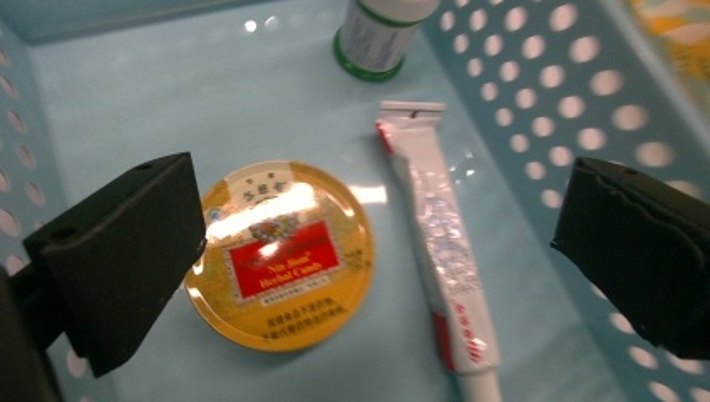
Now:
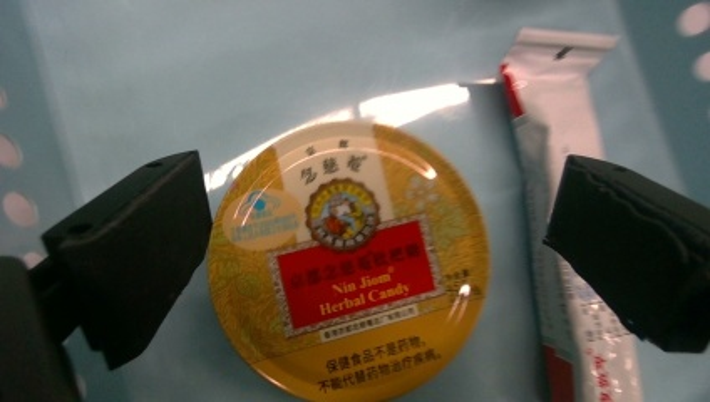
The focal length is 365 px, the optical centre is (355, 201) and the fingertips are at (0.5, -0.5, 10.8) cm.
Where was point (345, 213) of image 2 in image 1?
[274, 218]
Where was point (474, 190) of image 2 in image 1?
[361, 199]
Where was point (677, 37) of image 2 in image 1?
[482, 101]
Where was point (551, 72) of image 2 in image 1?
[411, 127]
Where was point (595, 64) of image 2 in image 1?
[438, 121]
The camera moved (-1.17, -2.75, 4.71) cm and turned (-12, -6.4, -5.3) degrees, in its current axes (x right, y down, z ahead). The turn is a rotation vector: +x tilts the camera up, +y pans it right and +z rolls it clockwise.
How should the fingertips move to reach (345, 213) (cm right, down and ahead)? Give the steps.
Match in image 1: (274, 218)
Lens distortion: small
Without the rotation = (274, 218) rotated by (12, 6.4, 5.3) degrees = (317, 136)
Disparity in y = 136 - 213 = -77 px
Pixels from centre = 136 - 201 = -65 px
Depth = (focal length * move down - pixels from centre * move ahead) / disparity = (365 * (-2.75) - (-65) * 4.71) / (-77) = (-1003.75 - (-306.15)) / (-77) = -697.6 / (-77) = 9.1 cm
Right of the camera = (x - centre x) * depth / focal length = (345 - 355) * 9.1 / 365 = -0.2 cm
Down from the camera = (y - centre y) * depth / focal length = (213 - 201) * 9.1 / 365 = 0.3 cm
Offset = (right, down, depth) - fingertips = (-0.2, 0.3, 9.1) - (0.5, -0.5, 10.8) = (-0.7, 0.8, -1.7) cm
Would closing now pinch that exact spot? yes
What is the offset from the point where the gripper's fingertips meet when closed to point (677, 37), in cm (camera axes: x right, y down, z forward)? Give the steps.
Match in image 1: (482, 101)
Lens distortion: small
Without the rotation = (482, 101) rotated by (12, 6.4, 5.3) degrees = (557, 21)
Disparity in x = 557 - 677 = -120 px
Pixels from centre = 557 - 355 = 202 px
Depth = (focal length * move right - pixels from centre * move ahead) / disparity = (365 * (-1.17) - 202 * 4.71) / (-120) = (-427.05 - 951.42) / (-120) = -1378.47 / (-120) = 11.5 cm
Right of the camera ≈ 10.3 cm
Down from the camera ≈ -5.2 cm
Offset = (right, down, depth) - fingertips = (10.3, -5.2, 11.5) - (0.5, -0.5, 10.8) = (9.8, -4.7, 0.7) cm
Would closing now pinch that exact spot? no
